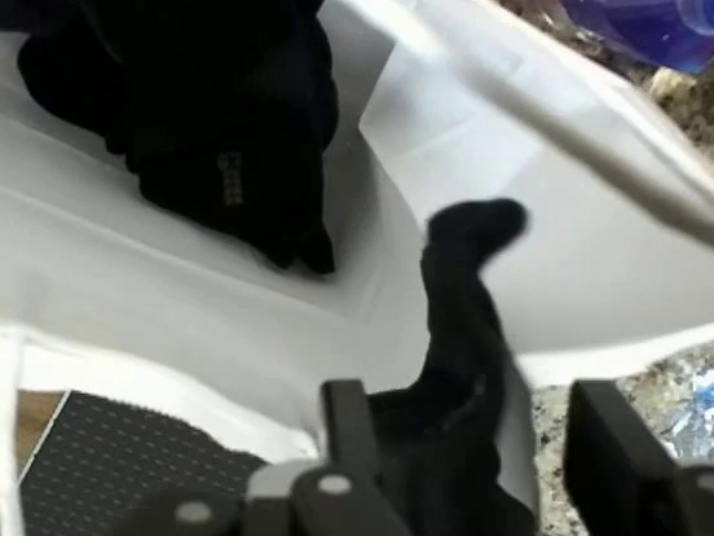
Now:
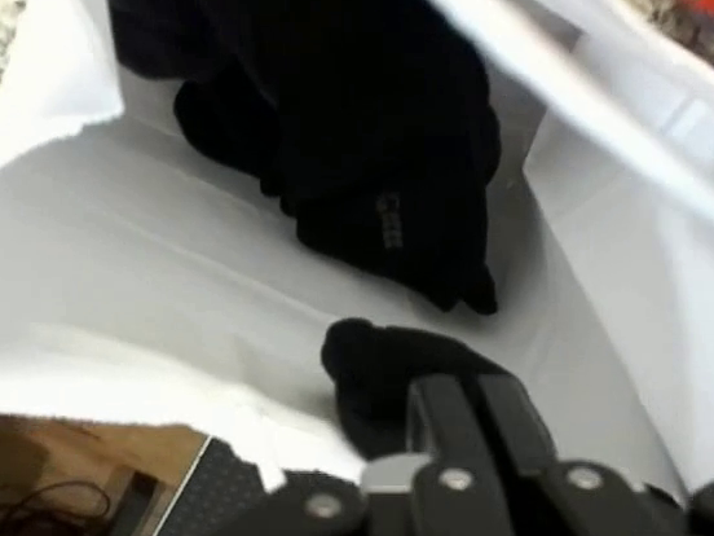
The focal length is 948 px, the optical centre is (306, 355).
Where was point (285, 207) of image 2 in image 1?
[129, 164]
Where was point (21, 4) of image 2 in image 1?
out of view
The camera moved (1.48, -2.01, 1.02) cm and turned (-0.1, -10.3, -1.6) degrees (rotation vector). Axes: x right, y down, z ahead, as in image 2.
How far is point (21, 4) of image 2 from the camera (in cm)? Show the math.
In image 1: out of view, so can't triangulate
Estimated depth ≈ 45.6 cm
